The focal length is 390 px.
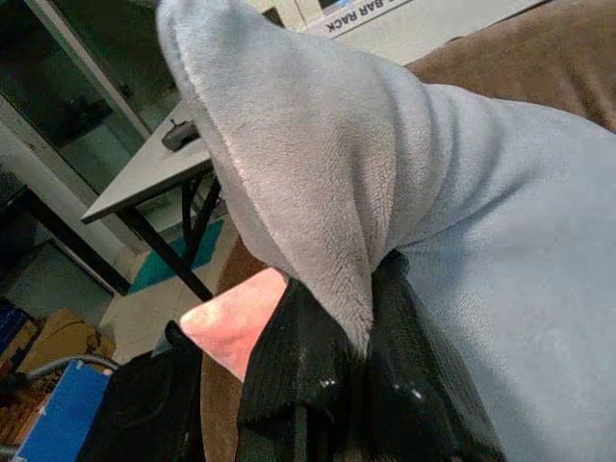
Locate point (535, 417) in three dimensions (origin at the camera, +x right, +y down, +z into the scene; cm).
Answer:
(5.4, 4.5, 9.4)

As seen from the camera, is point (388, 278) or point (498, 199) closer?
point (388, 278)

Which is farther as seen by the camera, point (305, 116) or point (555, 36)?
point (555, 36)

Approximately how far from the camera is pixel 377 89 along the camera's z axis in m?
0.088

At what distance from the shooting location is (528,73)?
0.463m

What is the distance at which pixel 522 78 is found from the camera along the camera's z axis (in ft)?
1.529

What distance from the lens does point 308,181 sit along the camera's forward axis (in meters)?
0.066

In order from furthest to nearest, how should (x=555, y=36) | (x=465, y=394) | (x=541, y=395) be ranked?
(x=555, y=36) > (x=541, y=395) > (x=465, y=394)

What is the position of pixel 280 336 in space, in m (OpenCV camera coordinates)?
(-0.005, 0.017, 0.064)

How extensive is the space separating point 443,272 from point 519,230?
0.028 meters

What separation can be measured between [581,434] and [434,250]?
55 mm

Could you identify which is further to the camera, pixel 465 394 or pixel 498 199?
pixel 498 199

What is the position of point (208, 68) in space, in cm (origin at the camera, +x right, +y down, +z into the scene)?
(-1.8, -2.8, 6.8)

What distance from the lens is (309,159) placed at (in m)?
0.067

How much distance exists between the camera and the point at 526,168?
120mm

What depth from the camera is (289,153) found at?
0.219 feet

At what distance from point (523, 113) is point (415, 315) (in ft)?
0.362

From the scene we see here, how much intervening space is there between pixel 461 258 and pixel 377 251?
0.143ft

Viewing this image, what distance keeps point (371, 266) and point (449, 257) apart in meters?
0.042

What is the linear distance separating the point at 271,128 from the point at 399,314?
0.038m

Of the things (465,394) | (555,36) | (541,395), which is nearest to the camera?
(465,394)

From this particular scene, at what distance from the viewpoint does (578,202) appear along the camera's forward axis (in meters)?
0.122

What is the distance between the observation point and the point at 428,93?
10.9 cm
